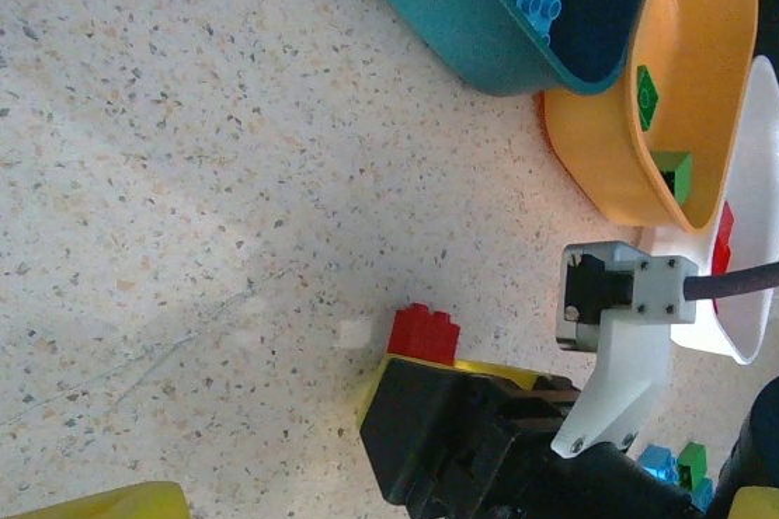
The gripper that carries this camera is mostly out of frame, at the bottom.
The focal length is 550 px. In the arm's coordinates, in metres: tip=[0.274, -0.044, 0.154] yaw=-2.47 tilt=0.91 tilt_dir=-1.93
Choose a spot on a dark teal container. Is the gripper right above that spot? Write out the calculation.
Dark teal container: at (466, 17)
Going straight down, the gripper lands at: (157, 393)
Error right in the picture ~ 0.109 m
Error up in the picture ~ 0.151 m
Picture right, in the arm's axes = (cos(yaw), sin(yaw)) = (cos(-2.47), sin(-2.47)) = (-0.783, -0.622)
Picture up, in the arm's axes = (-sin(yaw), cos(yaw)) = (0.622, -0.783)
Move = error right * picture right + error up * picture up = 0.109 * (-0.783, -0.622) + 0.151 * (0.622, -0.783) = (0.009, -0.186) m
New position = tip + move = (0.274, -0.044) + (0.009, -0.186) = (0.283, -0.230) m
Distance to move = sqrt(0.009**2 + (-0.186)**2) = 0.186 m
Lined up (within 0.02 m)? 0.186 >= 0.02, so no
